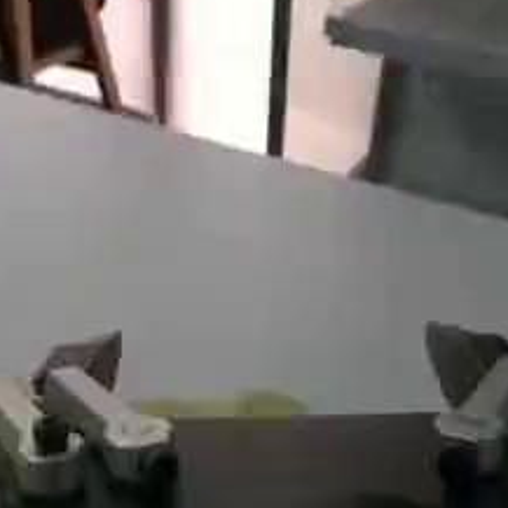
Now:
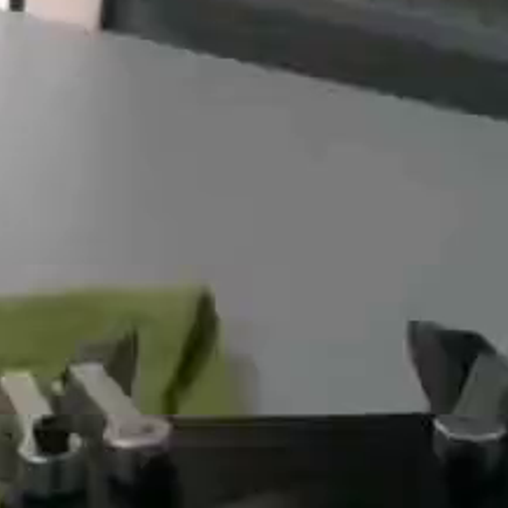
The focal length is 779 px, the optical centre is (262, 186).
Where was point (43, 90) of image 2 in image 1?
[241, 294]
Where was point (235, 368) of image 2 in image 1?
out of view
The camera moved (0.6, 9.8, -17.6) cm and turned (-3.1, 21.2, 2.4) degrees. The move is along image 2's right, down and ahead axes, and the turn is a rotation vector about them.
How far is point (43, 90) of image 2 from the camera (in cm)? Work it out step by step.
Match in image 1: (241, 294)
Lens distortion: small
Corrected for the turn = (241, 294) rotated by (3.1, -21.2, -2.4) degrees = (-59, 265)
Shift in y = 265 - 90 = 175 px
Pixels from centre = 265 - 186 = 79 px
Depth = (focal length * move down - pixels from centre * move ahead) / shift = (779 * 9.8 - 79 * (-17.6)) / 175 = (7634.2 - (-1390.4)) / 175 = 9024.6 / 175 = 51.6 cm
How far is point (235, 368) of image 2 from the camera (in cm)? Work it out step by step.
Match in image 1: out of view, so can't triangulate
Estimated depth ~ 31.7 cm
